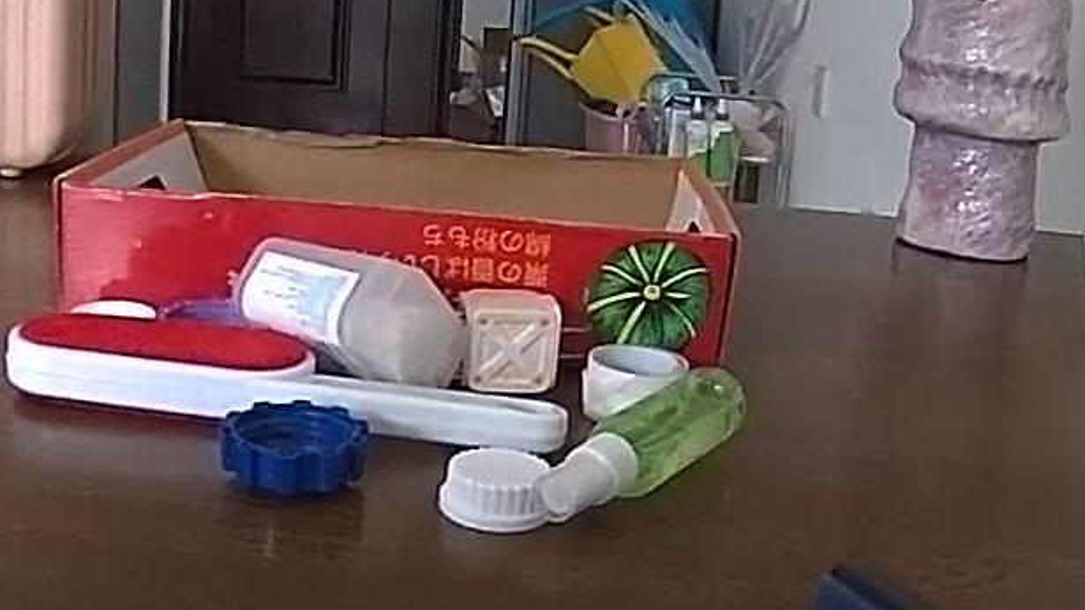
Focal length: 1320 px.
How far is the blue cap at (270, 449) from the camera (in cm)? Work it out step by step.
Physical size ≈ 5.2 cm
Edge pixels: (219, 449), (364, 449)
Apparent size = 364 - 219 = 145 px
Distance = focal length * physical size / apparent size = 1320 * 5.2 / 145 = 47.3 cm
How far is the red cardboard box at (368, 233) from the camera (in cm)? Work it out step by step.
Physical size ≈ 32.7 cm
Edge pixels: (57, 207), (735, 265)
Apparent size = sqrt((735 - 57)^2 + (265 - 207)^2) = 680 px
Distance = focal length * physical size / apparent size = 1320 * 32.7 / 680 = 63.5 cm
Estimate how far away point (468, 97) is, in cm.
495.8
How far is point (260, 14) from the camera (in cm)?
528.3
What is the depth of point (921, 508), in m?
0.48
